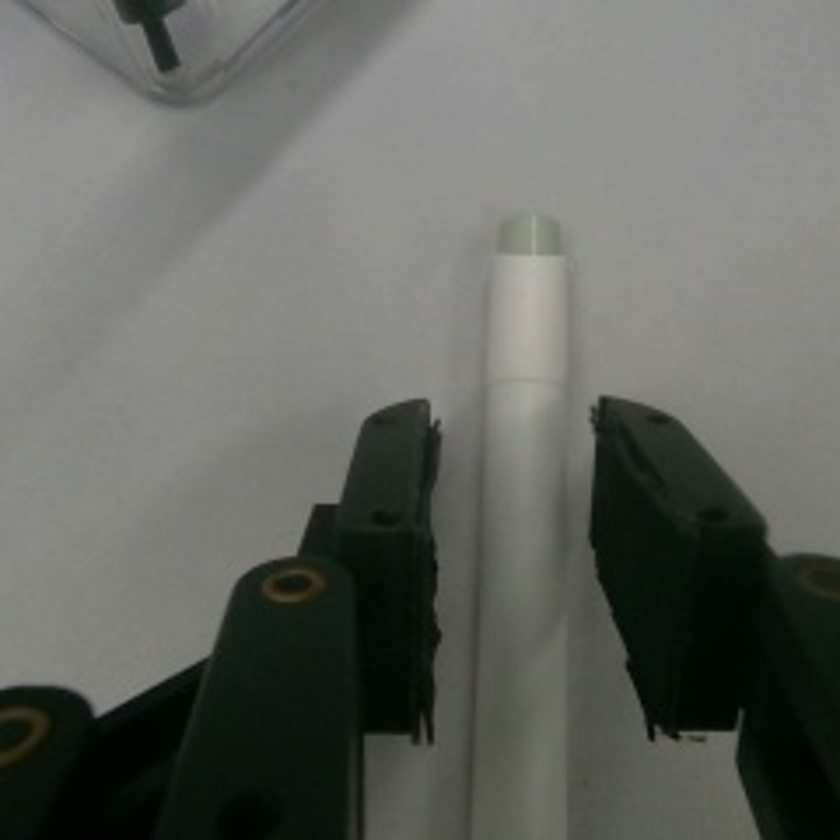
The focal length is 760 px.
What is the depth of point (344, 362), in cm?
12.5
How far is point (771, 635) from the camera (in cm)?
6.7
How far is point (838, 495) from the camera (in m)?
0.121
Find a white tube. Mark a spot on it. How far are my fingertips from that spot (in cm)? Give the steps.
Where the fingertips would meet: pixel (499, 470), depth ≈ 11.4 cm
White tube: pixel (519, 778), depth ≈ 10.0 cm
Forward = object depth - fingertip depth = 10.0 - 11.4 = -1.4 cm
Right of the fingertips ≈ 0.2 cm
Down from the fingertips ≈ 4.0 cm
Total distance = √(forward² + right² + down²) = √((-1.4)² + 0.2² + 4.0²) = 4.2 cm
